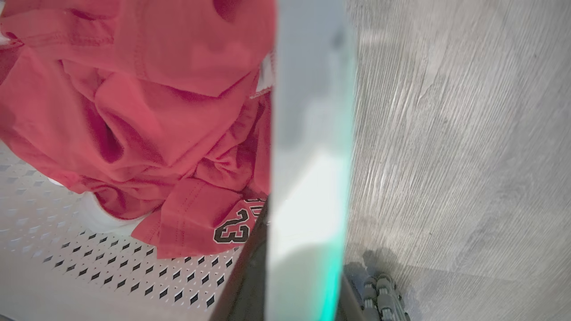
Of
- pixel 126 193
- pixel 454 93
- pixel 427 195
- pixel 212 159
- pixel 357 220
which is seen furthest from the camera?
pixel 357 220

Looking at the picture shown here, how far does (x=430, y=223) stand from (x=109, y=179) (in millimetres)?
373

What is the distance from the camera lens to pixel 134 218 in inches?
7.89

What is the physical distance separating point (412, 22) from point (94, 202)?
13.41 inches

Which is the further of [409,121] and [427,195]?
[427,195]

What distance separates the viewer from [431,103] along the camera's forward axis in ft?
0.767

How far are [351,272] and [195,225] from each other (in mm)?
297

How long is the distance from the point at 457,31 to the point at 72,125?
33.5 centimetres

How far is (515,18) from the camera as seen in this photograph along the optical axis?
184 millimetres

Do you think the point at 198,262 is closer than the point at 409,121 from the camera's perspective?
Yes

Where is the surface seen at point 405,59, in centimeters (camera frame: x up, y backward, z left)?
(10.2, -22.1, -12.5)

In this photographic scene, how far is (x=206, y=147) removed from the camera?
0.163m

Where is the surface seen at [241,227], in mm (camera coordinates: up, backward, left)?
(-55, -180, 35)

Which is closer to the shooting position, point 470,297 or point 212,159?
point 212,159

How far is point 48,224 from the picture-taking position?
21.0 cm

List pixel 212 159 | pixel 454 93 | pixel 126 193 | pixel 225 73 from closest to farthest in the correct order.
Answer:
1. pixel 225 73
2. pixel 212 159
3. pixel 126 193
4. pixel 454 93

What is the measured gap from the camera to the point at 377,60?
228 millimetres

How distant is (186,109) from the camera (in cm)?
14.0

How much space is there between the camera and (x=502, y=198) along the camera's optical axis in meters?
0.262

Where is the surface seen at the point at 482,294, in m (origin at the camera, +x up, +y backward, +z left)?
(-0.212, -0.328, -0.313)

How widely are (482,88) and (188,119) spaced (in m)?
0.280

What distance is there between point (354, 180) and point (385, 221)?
78mm

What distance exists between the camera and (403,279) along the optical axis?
1.137 ft
